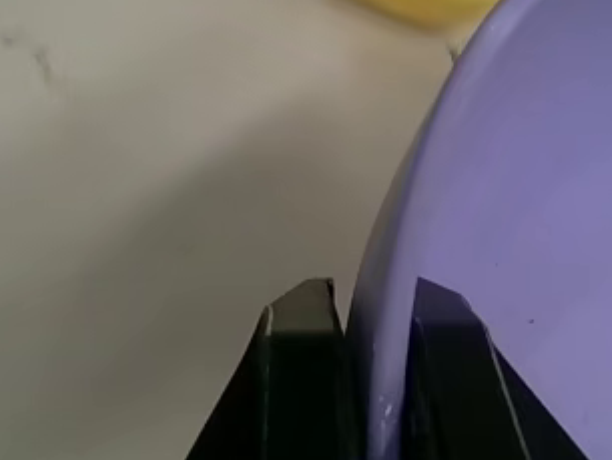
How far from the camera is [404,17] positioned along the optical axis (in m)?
0.243

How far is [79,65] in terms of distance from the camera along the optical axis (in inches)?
8.84

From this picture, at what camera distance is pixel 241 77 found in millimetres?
234

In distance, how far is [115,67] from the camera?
0.227m

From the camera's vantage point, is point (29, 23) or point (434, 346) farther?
point (29, 23)

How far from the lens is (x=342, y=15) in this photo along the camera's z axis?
247 millimetres

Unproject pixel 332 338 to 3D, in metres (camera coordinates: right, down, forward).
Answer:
(0.002, 0.010, 0.073)

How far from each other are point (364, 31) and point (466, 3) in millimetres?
33

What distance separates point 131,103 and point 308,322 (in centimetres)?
16.3

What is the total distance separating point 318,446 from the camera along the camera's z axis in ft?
0.209

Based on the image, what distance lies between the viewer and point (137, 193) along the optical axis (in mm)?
216

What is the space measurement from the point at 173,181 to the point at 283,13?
66mm

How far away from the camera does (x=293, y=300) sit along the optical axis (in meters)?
0.082

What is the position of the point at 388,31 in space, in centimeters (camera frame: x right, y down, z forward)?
(2.6, -6.2, 24.6)

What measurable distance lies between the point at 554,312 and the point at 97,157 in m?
0.134

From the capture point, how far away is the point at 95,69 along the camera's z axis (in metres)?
0.225

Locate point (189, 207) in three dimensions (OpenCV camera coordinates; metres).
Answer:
(-0.032, -0.006, 0.218)

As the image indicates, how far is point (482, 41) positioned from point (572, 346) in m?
0.074

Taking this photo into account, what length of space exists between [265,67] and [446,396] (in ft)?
0.598
